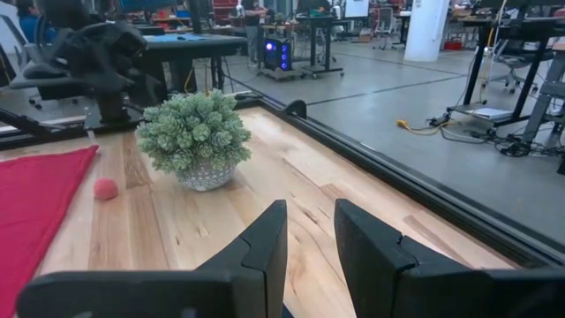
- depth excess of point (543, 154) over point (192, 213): 1921mm
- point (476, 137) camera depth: 2627mm
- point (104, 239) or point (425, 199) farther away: point (425, 199)
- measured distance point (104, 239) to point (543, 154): 3057mm
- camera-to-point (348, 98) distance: 3707mm
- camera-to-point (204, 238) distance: 342mm
